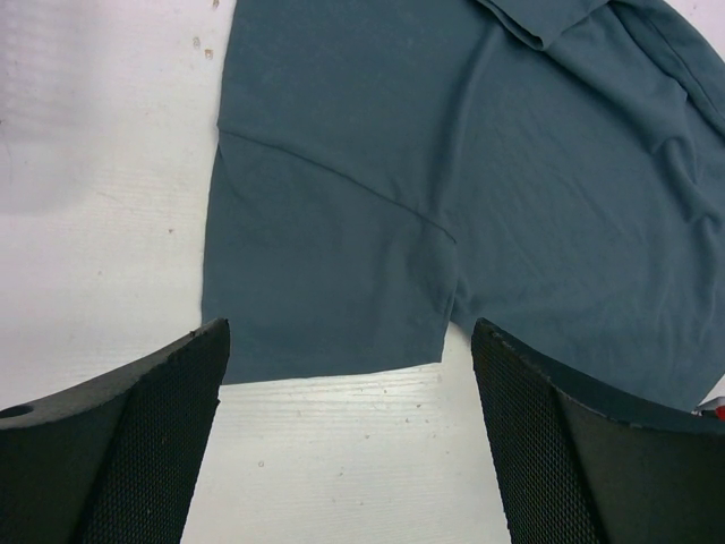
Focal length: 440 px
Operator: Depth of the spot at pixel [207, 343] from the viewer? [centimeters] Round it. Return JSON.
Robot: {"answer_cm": 13}
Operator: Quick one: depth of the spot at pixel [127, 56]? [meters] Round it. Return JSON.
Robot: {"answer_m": 0.31}
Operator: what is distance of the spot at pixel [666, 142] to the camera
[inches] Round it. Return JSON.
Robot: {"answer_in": 17}
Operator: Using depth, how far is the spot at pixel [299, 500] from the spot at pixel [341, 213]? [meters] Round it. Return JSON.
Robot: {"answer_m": 0.23}
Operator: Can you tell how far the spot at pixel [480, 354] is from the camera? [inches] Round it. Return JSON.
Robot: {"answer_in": 6}
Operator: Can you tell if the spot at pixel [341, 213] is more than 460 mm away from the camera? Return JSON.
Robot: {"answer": false}
